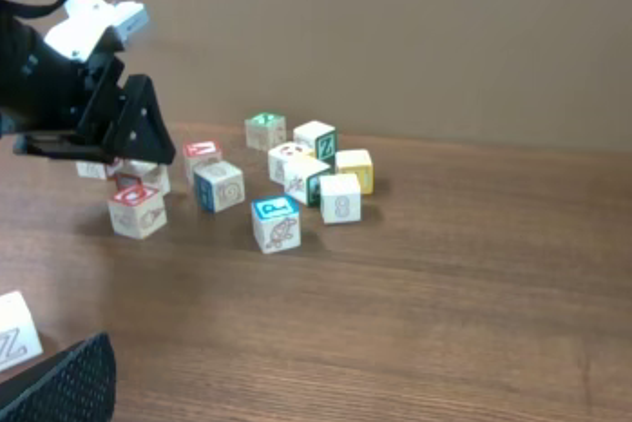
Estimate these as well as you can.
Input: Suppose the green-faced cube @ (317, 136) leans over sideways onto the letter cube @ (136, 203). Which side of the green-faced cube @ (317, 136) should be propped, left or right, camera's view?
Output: left
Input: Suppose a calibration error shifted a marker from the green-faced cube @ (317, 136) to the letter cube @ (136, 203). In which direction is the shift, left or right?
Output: left
